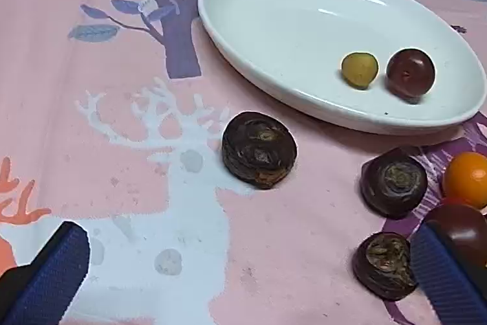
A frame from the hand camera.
From the viewpoint of this photo, the dark red plum near column 411, row 72 is 278 millimetres away.
From the viewpoint of this photo, the small yellow fruit near column 359, row 69 is 285 millimetres away.
From the viewpoint of this photo, the white plate near column 288, row 14 is 361 millimetres away.
From the viewpoint of this photo, the wrinkled dark fruit near column 259, row 150 is 214 millimetres away.
In reality, the wrinkled dark fruit near column 259, row 150 is 43 millimetres wide.
